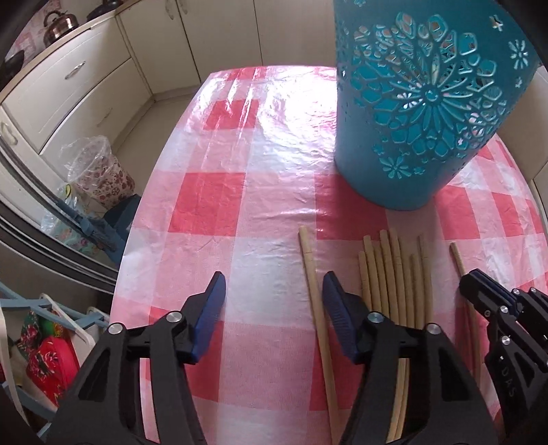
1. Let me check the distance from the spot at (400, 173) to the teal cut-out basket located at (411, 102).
About 4.9 cm
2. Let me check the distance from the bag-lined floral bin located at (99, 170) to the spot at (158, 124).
About 56.0 cm
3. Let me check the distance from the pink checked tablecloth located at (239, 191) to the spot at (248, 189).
About 0.7 cm
